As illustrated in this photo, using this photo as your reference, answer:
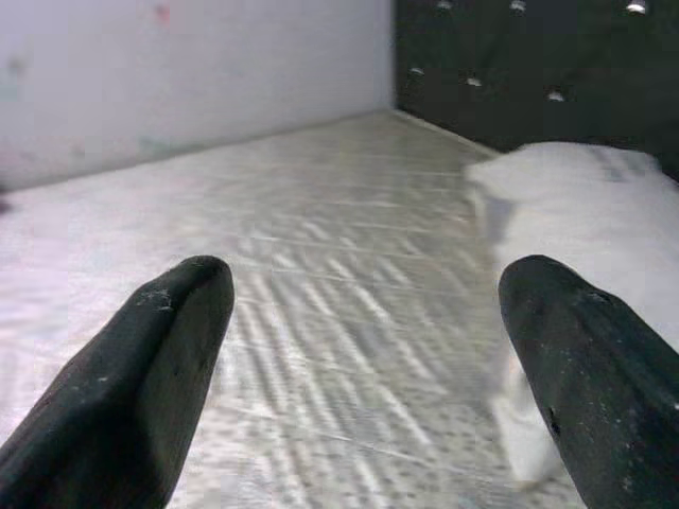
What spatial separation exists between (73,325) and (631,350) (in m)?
0.81

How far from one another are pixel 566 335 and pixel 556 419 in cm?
1.7

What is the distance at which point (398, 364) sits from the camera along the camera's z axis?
586 millimetres

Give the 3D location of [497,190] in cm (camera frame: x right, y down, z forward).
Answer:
(26.5, -11.2, 73.8)

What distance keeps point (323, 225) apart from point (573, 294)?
838 millimetres

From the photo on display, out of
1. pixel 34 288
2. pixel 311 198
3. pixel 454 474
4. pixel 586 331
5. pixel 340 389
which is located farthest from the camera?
pixel 311 198

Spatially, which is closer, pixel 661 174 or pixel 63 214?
pixel 661 174

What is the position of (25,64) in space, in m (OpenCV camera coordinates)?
(-0.803, -0.489, 1.098)

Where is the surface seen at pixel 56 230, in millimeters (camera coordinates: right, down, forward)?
(-650, -58, 983)

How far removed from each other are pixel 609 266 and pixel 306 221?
58.9 centimetres

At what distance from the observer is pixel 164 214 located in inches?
39.59

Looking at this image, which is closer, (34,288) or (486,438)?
(486,438)

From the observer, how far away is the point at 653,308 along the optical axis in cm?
44.2

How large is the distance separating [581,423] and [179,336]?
0.07 metres

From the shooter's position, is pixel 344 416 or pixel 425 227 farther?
pixel 425 227

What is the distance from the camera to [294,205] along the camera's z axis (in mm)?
990

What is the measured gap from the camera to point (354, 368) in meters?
0.59

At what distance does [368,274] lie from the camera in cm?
76.1

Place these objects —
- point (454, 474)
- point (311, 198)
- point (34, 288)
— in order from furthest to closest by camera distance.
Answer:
point (311, 198) → point (34, 288) → point (454, 474)

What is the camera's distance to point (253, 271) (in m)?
0.79

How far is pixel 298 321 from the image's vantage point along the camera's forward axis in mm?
673

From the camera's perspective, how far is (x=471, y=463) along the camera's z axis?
46.4 centimetres

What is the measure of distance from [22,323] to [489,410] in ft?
2.44
